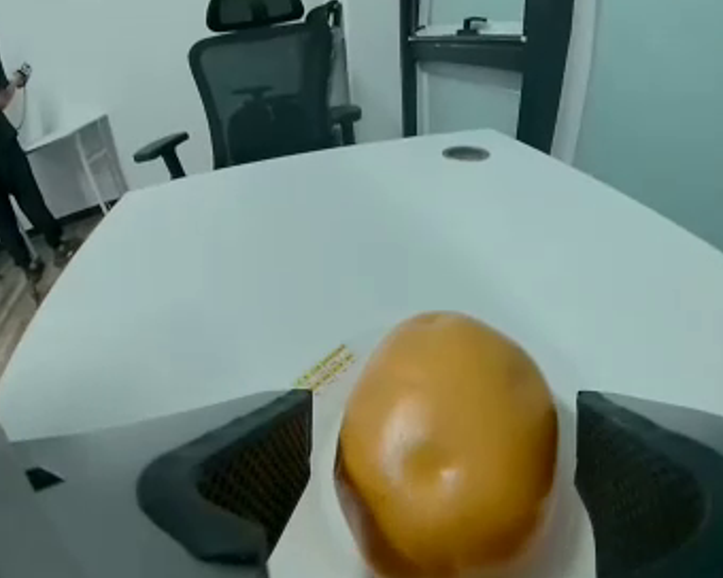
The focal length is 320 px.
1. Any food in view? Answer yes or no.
yes
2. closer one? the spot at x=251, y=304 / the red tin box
There isn't a red tin box in this view.
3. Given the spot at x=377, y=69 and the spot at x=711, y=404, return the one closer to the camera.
the spot at x=711, y=404
